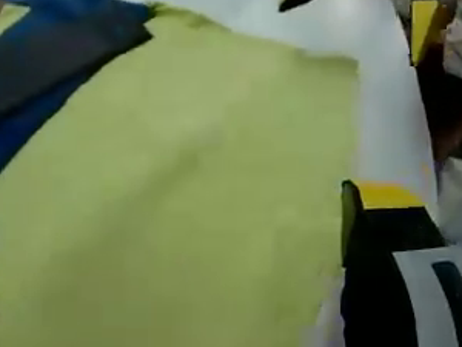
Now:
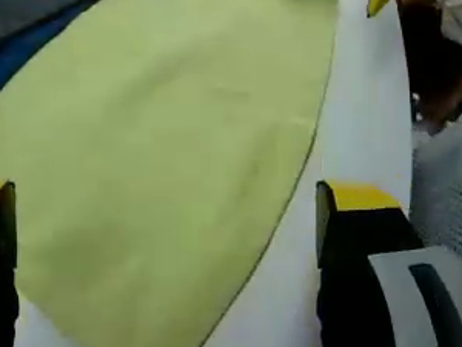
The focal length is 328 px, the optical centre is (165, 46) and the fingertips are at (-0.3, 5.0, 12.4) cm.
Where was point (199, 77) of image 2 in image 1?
[214, 171]
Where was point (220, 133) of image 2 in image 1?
[240, 236]
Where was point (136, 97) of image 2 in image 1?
[146, 202]
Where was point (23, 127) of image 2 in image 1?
[20, 239]
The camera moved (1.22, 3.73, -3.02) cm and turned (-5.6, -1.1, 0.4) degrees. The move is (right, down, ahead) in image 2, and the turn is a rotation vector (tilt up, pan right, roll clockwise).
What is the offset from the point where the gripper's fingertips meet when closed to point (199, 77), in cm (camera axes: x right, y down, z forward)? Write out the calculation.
Same point in image 1: (214, 171)
Lens distortion: too large to triangulate
Estimated depth ~ 22.6 cm
Right of the camera = (x - centre x) * depth / focal length = (199 - 165) * 22.6 / 328 = 2.3 cm
Down from the camera = (y - centre y) * depth / focal length = (77 - 46) * 22.6 / 328 = 2.1 cm
Offset = (right, down, depth) - fingertips = (2.3, 2.1, 22.6) - (-0.3, 5.0, 12.4) = (2.6, -2.9, 10.2) cm
Would the fingertips close on that exact spot? no
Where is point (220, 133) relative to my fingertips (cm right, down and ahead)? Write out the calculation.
Same point in image 1: (240, 236)
Lens distortion: too large to triangulate
Estimated depth ~ 18.6 cm
Right of the camera ~ 3.2 cm
Down from the camera ~ 5.1 cm
Offset = (right, down, depth) - fingertips = (3.2, 5.1, 18.6) - (-0.3, 5.0, 12.4) = (3.5, 0.1, 6.2) cm
Would the fingertips close on that exact spot? no
